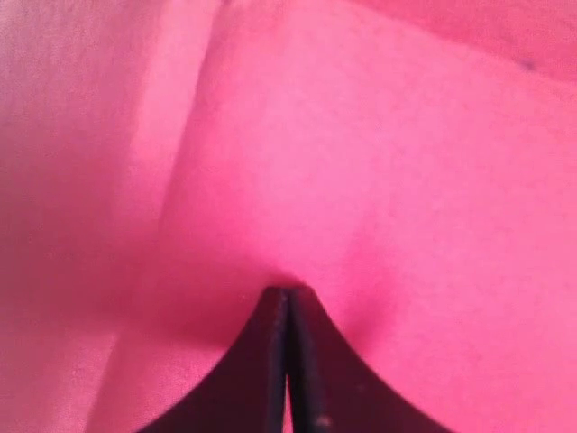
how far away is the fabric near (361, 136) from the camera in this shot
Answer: ~10.8 cm
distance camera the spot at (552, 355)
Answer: ~11.2 cm
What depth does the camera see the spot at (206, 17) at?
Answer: ~10.1 cm
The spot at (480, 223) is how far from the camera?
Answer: ~11.0 cm
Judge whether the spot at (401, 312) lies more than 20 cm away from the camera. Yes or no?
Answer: no
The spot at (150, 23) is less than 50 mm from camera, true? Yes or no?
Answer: no
